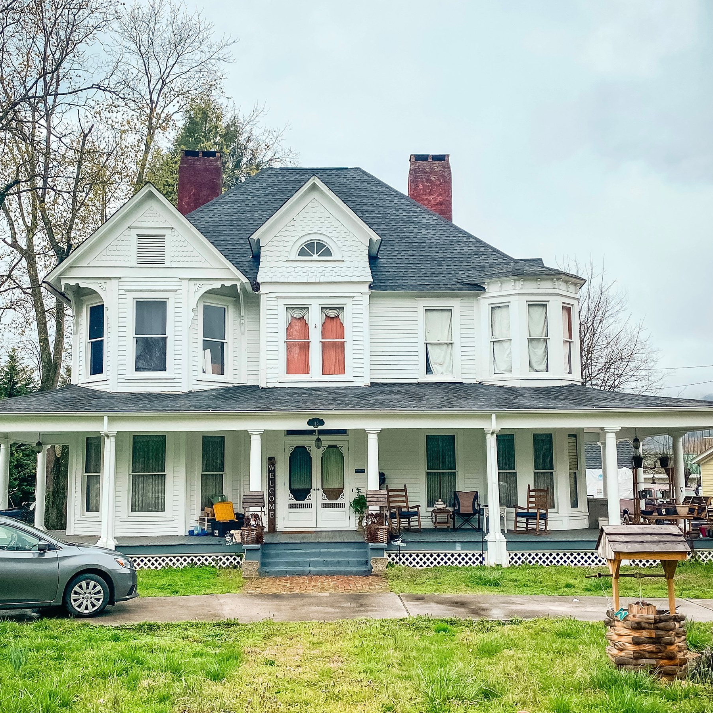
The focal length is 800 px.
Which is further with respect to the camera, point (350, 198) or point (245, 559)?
point (350, 198)

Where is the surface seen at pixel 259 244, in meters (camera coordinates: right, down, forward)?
(-2.47, -2.85, 20.21)

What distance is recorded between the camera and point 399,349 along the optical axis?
20.5m

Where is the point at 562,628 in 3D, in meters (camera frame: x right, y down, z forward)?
(2.67, 3.53, 10.40)

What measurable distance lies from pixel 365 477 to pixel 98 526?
6.55 metres

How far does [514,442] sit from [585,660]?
1136cm

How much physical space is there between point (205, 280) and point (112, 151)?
12951 millimetres

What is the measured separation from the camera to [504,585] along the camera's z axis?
1468cm

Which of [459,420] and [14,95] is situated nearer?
[459,420]

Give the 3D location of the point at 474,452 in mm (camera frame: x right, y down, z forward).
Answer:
(2970, 2413, 20043)

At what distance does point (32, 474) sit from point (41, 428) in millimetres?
12990

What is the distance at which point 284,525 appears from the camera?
1918 centimetres

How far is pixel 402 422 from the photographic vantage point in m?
17.3

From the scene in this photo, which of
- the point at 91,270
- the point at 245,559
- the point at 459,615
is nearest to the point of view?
the point at 459,615

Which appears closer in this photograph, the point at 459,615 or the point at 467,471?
the point at 459,615

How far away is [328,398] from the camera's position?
1807 centimetres

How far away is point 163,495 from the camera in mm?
18864

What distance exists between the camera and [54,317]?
27940 mm

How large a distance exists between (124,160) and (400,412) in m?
18.2

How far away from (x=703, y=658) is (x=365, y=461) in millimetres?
12183

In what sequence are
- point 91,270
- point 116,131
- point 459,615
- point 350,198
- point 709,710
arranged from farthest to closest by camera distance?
point 116,131, point 350,198, point 91,270, point 459,615, point 709,710

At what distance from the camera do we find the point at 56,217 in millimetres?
27604

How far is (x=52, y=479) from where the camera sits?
87.9 feet
